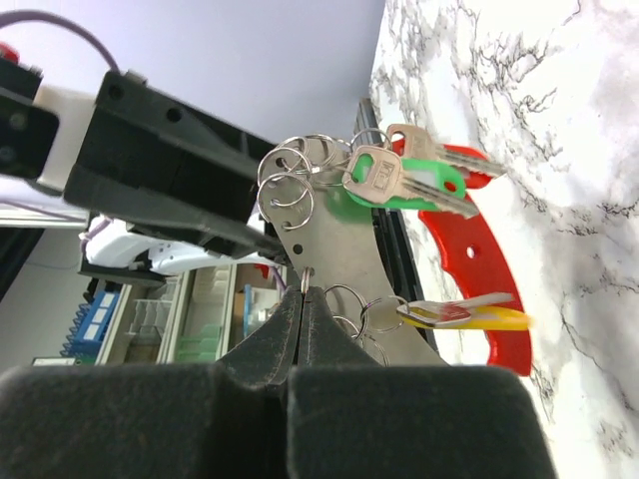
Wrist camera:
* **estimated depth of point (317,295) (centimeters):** 13
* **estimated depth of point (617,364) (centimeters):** 16
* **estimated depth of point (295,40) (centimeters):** 61
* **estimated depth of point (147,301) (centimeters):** 243
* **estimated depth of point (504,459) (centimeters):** 3
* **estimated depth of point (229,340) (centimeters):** 232
